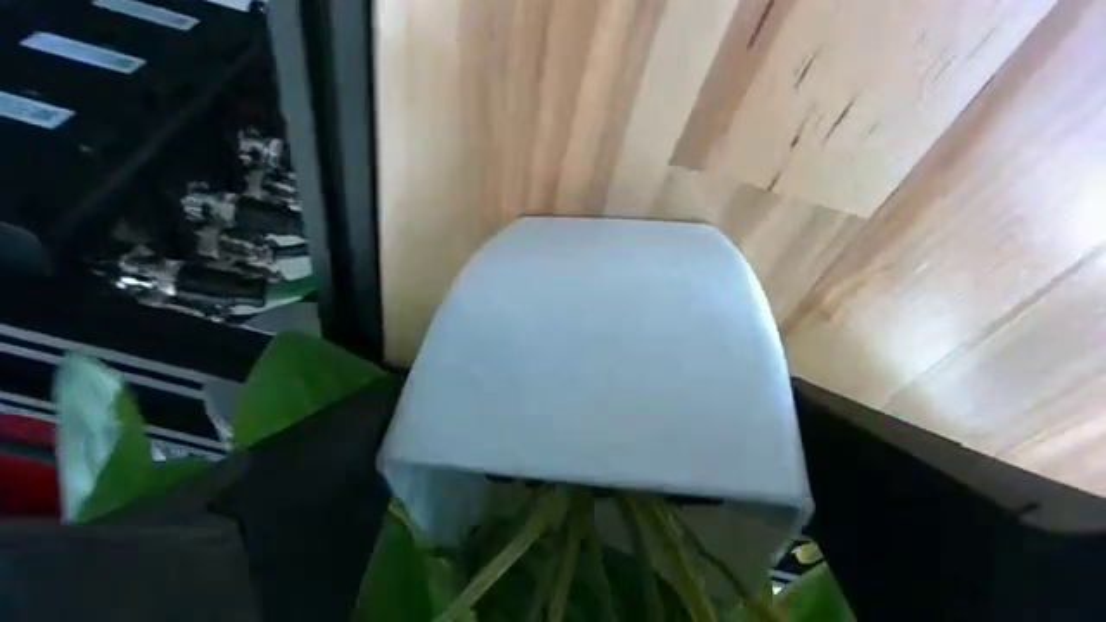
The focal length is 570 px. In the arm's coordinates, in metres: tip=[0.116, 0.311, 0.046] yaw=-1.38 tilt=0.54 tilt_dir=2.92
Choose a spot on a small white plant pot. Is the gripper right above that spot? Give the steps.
Small white plant pot: pixel (597, 355)
Going straight down, the gripper lands at: (606, 407)
Offset right in the picture ≈ -0.003 m
Offset up in the picture ≈ 0.021 m
Picture right, in the arm's axes = (cos(yaw), sin(yaw)) = (cos(-1.38), sin(-1.38)) = (0.190, -0.982)
Picture up, in the arm's axes = (-sin(yaw), cos(yaw)) = (0.982, 0.190)
Move = offset right * picture right + offset up * picture up = -0.003 * (0.190, -0.982) + 0.021 * (0.982, 0.190) = (0.020, 0.007) m
Target = tip + move = (0.116, 0.311) + (0.020, 0.007) = (0.136, 0.318) m
Length of the move = sqrt(0.020^2 + 0.007^2) = 0.021 m
Lined up (within 0.02 m)? 0.021 >= 0.02, so no
